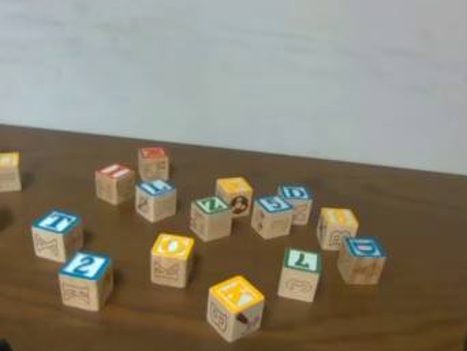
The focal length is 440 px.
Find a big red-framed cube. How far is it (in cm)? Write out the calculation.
Position in the image: (114, 178)
Edge pixels: (115, 164), (115, 204)
Apparent span = 204 - 164 = 40 px
Actual span ~ 4.2 cm
Depth = focal length * actual span / apparent span = 440 * 4.2 / 40 = 46.2 cm
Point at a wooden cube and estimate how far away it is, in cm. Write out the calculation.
Position in the image: (235, 301)
Edge pixels: (213, 286), (256, 330)
Apparent span = sqrt((256 - 213)**2 + (330 - 286)**2) = 62 px
Actual span ~ 4.6 cm
Depth = focal length * actual span / apparent span = 440 * 4.6 / 62 = 32.6 cm
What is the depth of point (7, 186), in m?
0.459
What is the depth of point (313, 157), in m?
0.622
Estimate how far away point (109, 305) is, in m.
0.339
